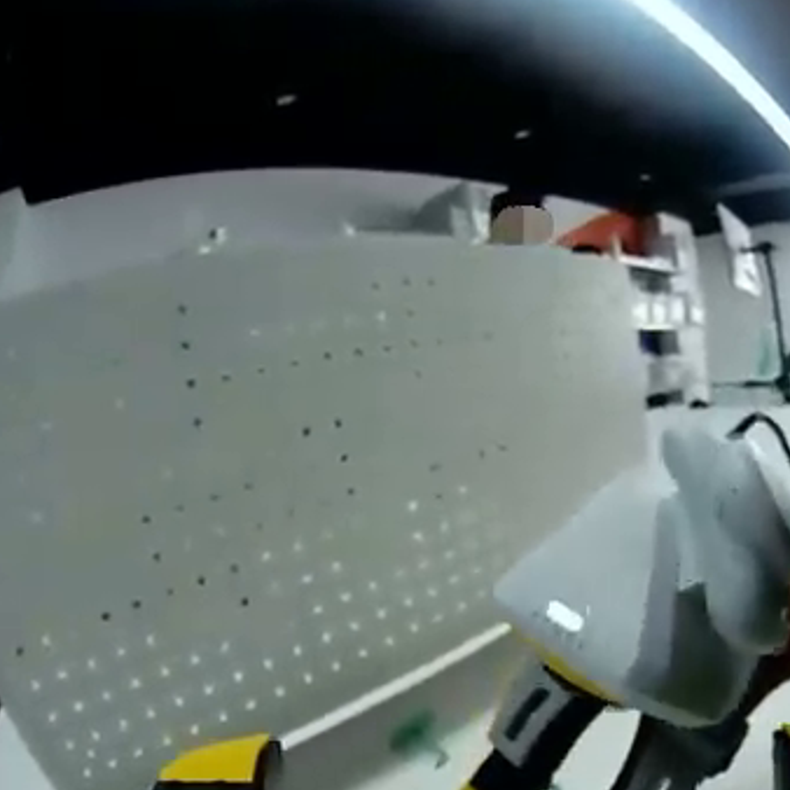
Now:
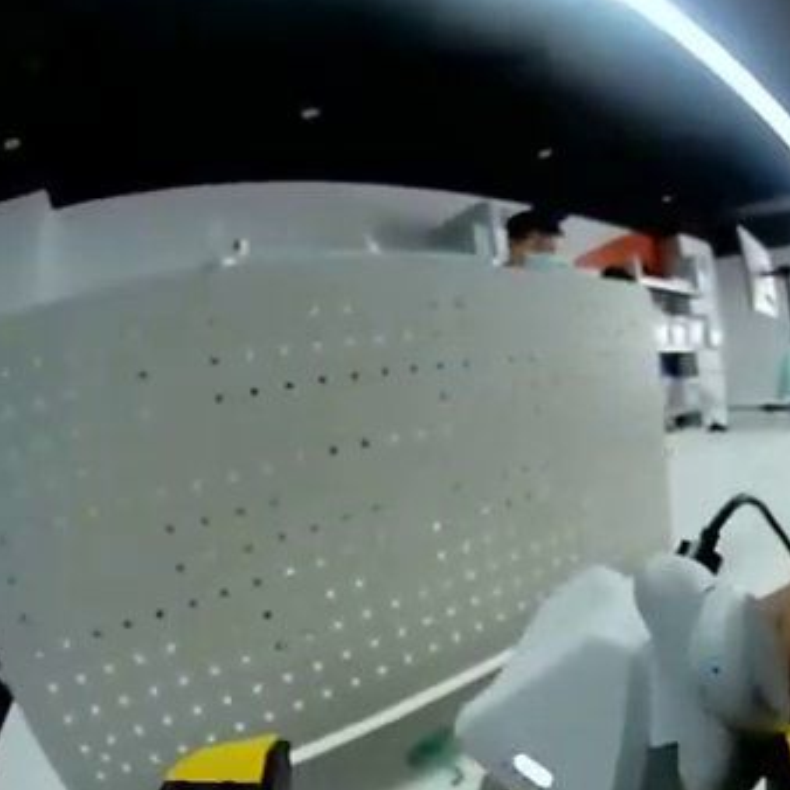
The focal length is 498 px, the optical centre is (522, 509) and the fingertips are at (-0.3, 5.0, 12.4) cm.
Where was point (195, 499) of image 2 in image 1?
[169, 487]
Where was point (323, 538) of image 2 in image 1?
[299, 522]
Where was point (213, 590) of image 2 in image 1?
[190, 578]
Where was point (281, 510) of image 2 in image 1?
[256, 495]
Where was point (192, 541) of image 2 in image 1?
[168, 530]
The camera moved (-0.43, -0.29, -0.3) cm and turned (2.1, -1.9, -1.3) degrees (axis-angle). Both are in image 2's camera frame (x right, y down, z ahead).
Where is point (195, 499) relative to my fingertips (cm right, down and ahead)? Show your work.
Match in image 1: (169, 487)
Lens distortion: too large to triangulate
Depth by eye ≈ 27.6 cm
Right of the camera ≈ -21.4 cm
Down from the camera ≈ -0.7 cm
Offset = (right, down, depth) - fingertips = (-21.4, -0.7, 27.6) - (-0.3, 5.0, 12.4) = (-21.1, -5.7, 15.2) cm
Between the fingers? no
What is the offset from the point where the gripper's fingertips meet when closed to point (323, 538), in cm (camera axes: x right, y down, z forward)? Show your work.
Match in image 1: (299, 522)
Lens distortion: too large to triangulate
Depth by eye ≈ 34.1 cm
Right of the camera ≈ -14.4 cm
Down from the camera ≈ 2.2 cm
Offset = (right, down, depth) - fingertips = (-14.4, 2.2, 34.1) - (-0.3, 5.0, 12.4) = (-14.1, -2.8, 21.7) cm
Between the fingers? no
